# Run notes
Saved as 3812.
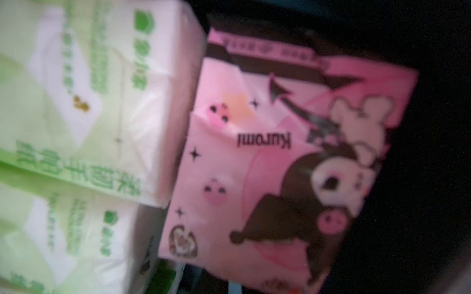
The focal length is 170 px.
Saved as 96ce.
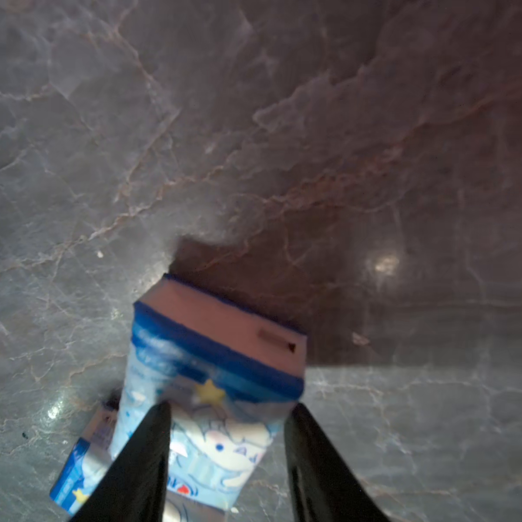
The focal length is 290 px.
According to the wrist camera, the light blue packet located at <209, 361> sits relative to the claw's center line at 26 mm up.
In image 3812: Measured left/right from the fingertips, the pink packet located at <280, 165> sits 13 mm to the right.
